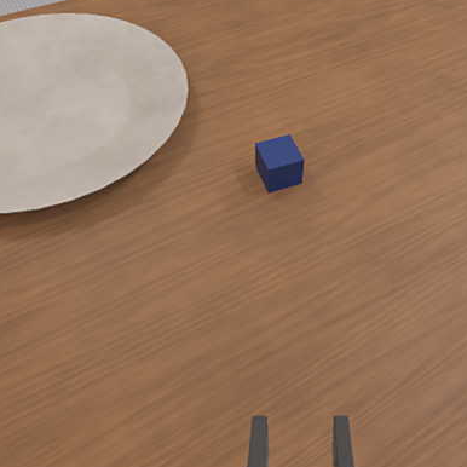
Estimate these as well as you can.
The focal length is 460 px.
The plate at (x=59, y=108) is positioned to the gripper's left.
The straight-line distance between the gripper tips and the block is 224mm.
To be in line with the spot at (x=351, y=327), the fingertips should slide 33mm to the right.
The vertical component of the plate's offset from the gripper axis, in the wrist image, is 22mm up.
